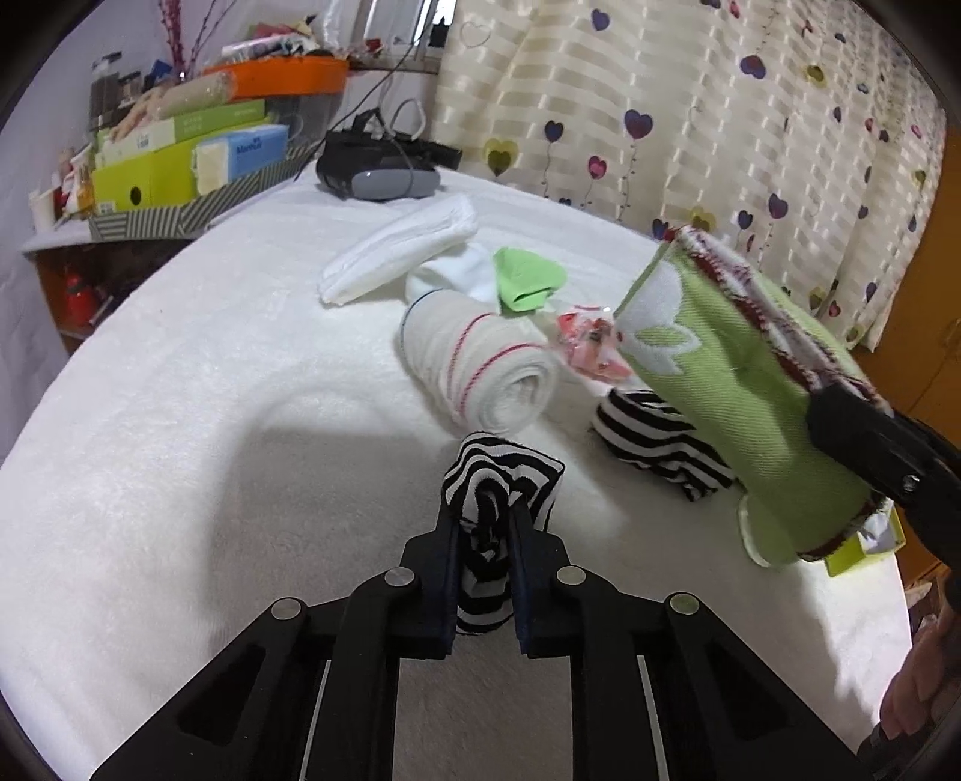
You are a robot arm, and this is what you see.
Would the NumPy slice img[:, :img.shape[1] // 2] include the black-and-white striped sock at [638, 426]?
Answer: no
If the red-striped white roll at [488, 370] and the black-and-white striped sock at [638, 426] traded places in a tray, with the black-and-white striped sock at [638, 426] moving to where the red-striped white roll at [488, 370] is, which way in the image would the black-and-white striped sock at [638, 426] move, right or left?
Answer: left
